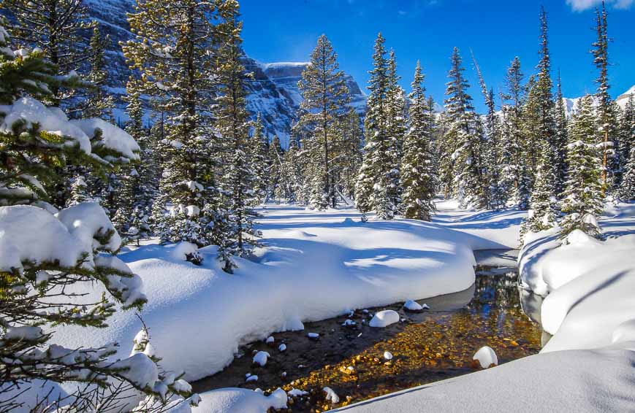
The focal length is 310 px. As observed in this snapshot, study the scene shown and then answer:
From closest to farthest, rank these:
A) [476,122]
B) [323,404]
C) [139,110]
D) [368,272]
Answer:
[323,404] → [368,272] → [139,110] → [476,122]

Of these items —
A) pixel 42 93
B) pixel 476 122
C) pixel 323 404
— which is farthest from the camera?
pixel 476 122

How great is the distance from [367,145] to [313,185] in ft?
53.4

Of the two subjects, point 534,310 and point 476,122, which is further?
point 476,122

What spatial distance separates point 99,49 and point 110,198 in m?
14.6

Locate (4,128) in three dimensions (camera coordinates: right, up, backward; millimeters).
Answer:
(-1839, 462, -1849)

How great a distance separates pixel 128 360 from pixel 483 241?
84.5 feet

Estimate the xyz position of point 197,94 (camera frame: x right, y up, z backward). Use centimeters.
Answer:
(-476, 446, -1250)

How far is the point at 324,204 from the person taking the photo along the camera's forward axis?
111ft

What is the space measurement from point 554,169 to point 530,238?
14.4m

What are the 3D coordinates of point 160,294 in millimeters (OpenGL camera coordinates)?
(-4297, -2409, -8602)

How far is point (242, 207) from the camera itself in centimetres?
1350

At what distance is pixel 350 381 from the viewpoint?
25.0ft

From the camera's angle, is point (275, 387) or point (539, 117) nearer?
point (275, 387)

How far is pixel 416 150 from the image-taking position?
2700 centimetres

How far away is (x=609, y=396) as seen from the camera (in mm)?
3707

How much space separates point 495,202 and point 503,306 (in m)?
30.3

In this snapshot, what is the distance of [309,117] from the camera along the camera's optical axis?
2966cm

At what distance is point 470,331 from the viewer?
1012 cm

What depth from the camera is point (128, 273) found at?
230 centimetres

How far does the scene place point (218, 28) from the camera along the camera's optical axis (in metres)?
11.9

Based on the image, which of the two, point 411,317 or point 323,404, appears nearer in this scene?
point 323,404

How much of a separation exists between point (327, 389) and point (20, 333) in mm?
6387
